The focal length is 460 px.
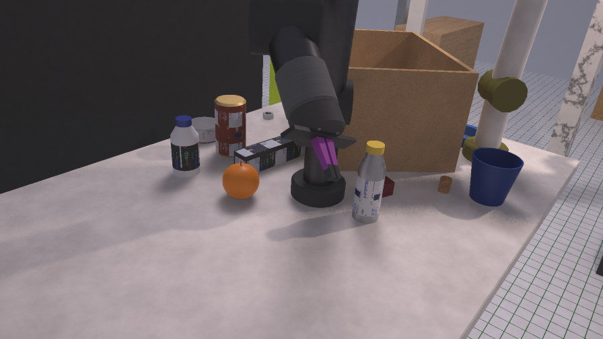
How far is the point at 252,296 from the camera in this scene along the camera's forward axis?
621 mm

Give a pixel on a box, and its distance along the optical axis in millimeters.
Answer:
(268, 153), 937 millimeters

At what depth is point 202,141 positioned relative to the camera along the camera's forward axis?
1035mm

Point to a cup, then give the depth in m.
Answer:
(492,178), 0.837 m

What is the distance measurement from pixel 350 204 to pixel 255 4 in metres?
0.427

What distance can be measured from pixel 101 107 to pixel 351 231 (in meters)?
0.827

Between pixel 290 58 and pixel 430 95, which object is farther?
pixel 430 95

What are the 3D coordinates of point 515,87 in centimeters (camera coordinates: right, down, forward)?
(44.7, -17.2, 94.9)

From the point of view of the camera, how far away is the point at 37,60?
1069 millimetres

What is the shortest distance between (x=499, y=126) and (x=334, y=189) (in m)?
0.438

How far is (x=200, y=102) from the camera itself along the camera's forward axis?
149.9 cm

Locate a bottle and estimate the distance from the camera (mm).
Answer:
(185, 148), 868 mm

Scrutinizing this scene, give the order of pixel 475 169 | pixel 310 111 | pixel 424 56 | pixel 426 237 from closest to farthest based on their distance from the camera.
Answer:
1. pixel 310 111
2. pixel 426 237
3. pixel 475 169
4. pixel 424 56

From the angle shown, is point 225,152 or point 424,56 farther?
point 424,56

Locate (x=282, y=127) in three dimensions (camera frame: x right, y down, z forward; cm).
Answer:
(-4.9, -10.7, 115.5)

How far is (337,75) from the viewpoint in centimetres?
71.4

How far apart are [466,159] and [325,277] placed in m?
0.550

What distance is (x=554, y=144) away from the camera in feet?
7.757

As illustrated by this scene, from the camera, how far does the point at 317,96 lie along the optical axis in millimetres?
512

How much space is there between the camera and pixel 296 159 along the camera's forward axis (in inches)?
39.29

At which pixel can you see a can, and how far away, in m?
(230, 124), 0.949 m
